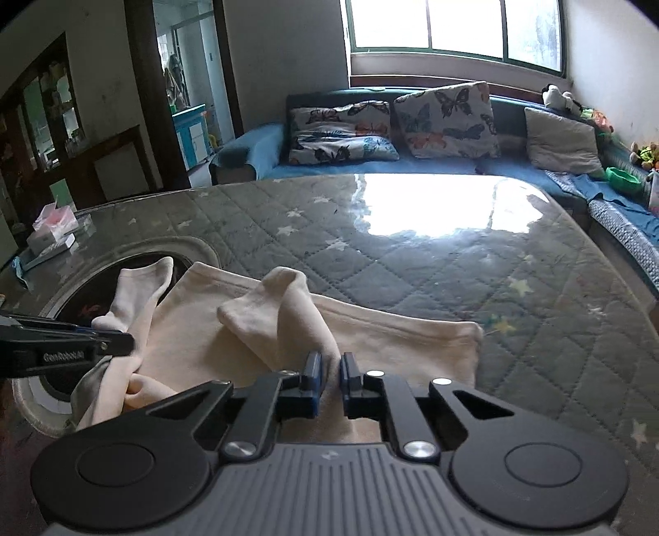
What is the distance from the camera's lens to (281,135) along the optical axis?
5.431 feet

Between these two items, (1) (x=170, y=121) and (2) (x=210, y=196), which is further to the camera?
(1) (x=170, y=121)

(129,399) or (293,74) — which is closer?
(129,399)

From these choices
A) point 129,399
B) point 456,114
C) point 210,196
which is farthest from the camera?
point 456,114

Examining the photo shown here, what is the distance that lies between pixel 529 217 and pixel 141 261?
54.3 centimetres

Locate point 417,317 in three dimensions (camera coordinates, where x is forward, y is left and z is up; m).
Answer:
(0.244, -0.072, -0.026)

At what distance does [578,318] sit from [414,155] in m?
1.609

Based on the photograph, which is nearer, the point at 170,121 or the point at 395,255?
the point at 395,255

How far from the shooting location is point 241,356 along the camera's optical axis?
22.1 centimetres

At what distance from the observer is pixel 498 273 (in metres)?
0.275

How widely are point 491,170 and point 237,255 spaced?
154.4 centimetres

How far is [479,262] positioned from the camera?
29.0 cm

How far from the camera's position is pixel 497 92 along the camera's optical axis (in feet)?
5.802

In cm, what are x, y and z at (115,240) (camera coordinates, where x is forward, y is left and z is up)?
(43.4, 37.1, 8.0)

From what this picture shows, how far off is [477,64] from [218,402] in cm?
289.8

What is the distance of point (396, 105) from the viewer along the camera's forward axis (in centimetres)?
159.4

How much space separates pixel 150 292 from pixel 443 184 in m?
0.442

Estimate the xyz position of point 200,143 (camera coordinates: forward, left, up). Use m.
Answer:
(3.102, 1.524, 1.682)

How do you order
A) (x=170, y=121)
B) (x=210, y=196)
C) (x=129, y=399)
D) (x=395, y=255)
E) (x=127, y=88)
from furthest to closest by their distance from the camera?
(x=170, y=121)
(x=127, y=88)
(x=210, y=196)
(x=395, y=255)
(x=129, y=399)

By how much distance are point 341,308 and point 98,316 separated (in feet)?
0.953

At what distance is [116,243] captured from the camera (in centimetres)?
42.4

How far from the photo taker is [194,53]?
2.996 metres

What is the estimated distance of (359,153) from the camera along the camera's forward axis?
1515mm
